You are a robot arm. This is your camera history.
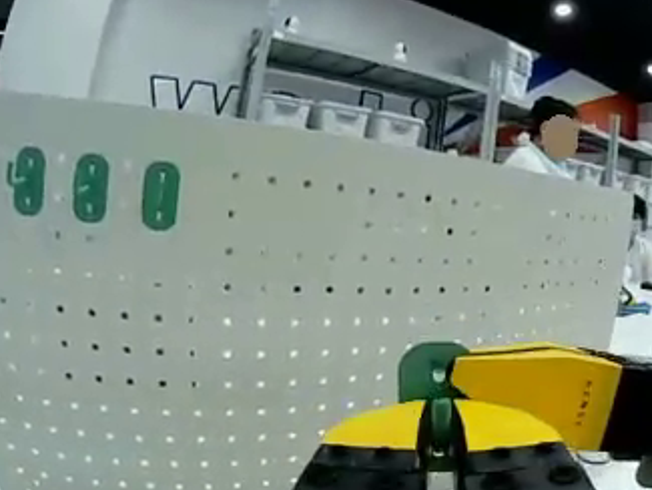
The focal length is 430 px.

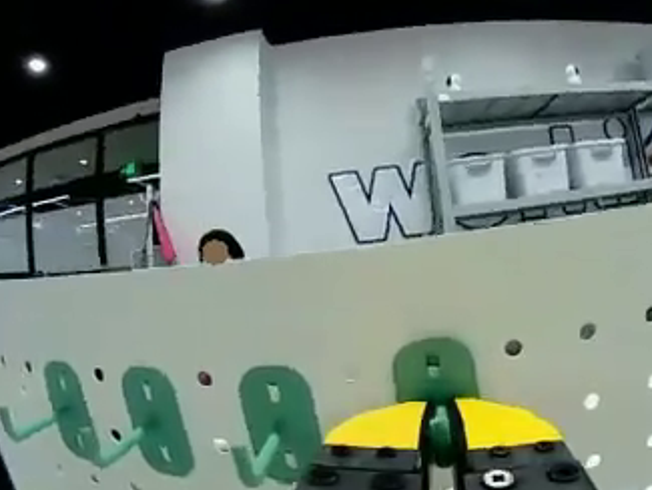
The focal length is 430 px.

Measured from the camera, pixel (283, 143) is 268.2 centimetres away.
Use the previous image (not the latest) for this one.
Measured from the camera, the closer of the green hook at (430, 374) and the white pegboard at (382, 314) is the green hook.
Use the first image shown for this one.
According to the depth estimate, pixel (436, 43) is 298.2 centimetres from the camera.
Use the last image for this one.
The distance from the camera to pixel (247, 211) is 242.6 centimetres.
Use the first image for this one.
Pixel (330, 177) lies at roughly 30.7 centimetres from the camera.
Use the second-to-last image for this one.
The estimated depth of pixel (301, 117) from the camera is 219.9 centimetres.
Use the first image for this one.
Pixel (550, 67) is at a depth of 338.3 centimetres.
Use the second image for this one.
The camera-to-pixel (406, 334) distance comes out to 12.6 centimetres.
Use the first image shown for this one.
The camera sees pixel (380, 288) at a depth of 33.6 centimetres.
